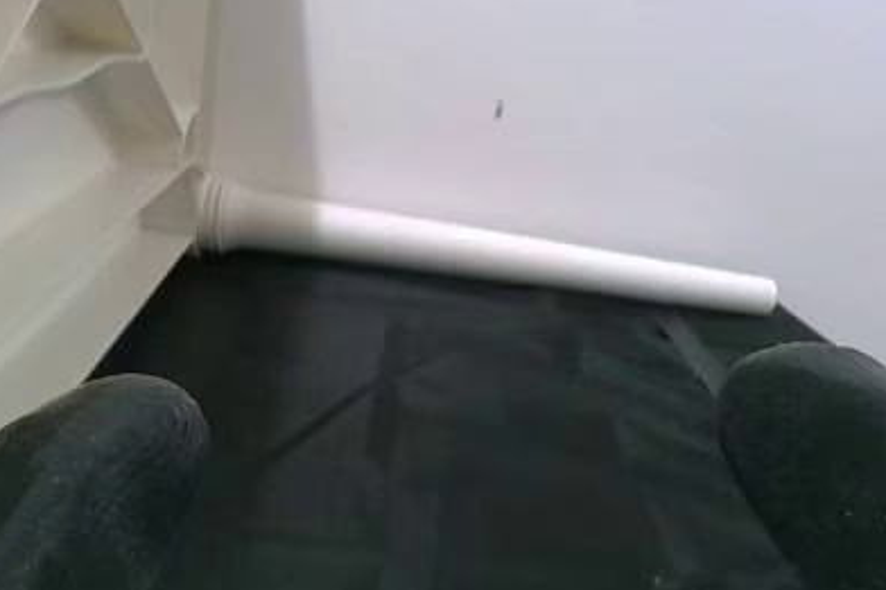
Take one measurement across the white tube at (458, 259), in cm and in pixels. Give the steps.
Actual size ≈ 39.3 cm
Endpoints: (202, 212), (758, 314)
Size in the image = √((758 − 202)² + (314 − 212)²) = 565 px
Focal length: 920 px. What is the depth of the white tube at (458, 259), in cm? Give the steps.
Depth = focal length × actual size / size in the image = 920 × 39.3 / 565 = 64.0 cm
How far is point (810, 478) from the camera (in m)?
0.087
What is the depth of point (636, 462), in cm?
47.2
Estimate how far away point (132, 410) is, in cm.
8.8
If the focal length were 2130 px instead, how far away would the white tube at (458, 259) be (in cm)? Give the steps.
Depth = focal length × actual size / size in the image = 2130 × 39.3 / 565 = 148.2 cm
